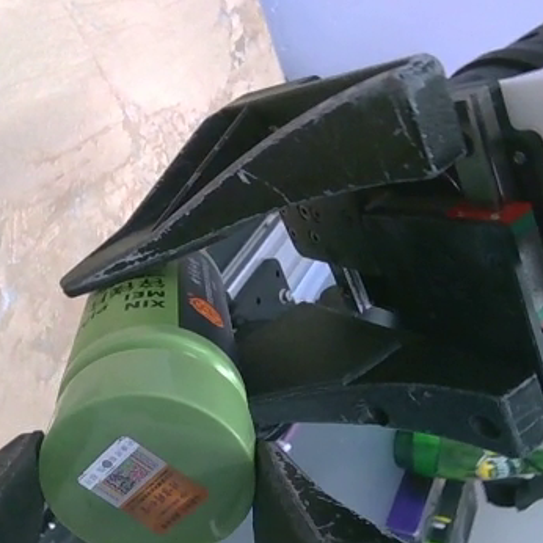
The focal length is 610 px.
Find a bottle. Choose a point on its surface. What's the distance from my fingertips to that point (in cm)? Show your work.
Where the fingertips would meet: pixel (147, 445), depth ≈ 14.8 cm
Bottle: pixel (148, 448), depth ≈ 13.2 cm
Ahead = object depth - fingertip depth = 13.2 - 14.8 = -1.6 cm
Right of the fingertips ≈ 0.1 cm
Down from the fingertips ≈ -0.2 cm
Straight-line distance = √(ahead² + right² + down²) = √((-1.6)² + 0.1² + (-0.2)²) = 1.6 cm
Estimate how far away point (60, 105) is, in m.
0.37
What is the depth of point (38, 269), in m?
0.35
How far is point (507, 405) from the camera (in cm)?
14.4
